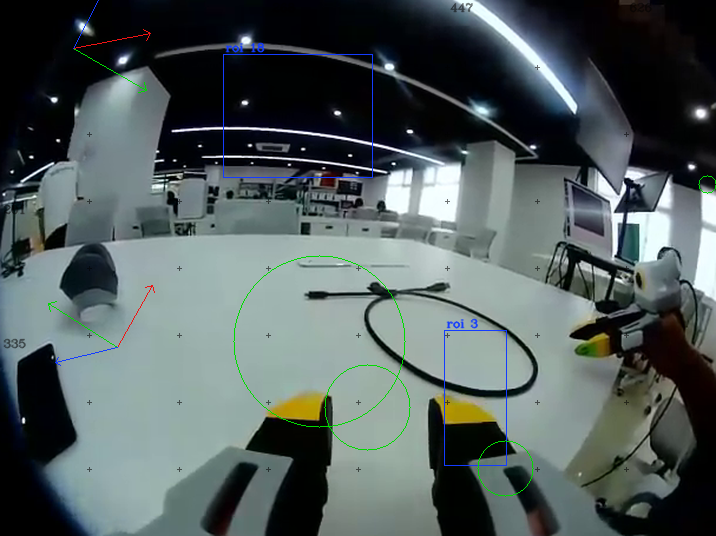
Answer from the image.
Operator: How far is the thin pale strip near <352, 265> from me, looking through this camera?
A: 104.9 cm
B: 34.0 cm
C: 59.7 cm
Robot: C
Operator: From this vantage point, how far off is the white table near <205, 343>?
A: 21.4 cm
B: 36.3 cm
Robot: A
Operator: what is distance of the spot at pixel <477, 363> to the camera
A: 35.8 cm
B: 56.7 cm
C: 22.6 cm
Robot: C
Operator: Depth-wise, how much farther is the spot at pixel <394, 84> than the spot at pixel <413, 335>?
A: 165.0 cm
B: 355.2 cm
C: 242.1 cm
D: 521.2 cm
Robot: C
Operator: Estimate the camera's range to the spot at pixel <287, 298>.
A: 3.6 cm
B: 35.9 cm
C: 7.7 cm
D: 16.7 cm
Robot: B
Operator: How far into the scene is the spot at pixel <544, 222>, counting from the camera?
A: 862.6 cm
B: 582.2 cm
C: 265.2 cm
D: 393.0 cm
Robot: D
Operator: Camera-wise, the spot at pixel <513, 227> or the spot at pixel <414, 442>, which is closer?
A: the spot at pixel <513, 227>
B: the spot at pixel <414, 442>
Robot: B
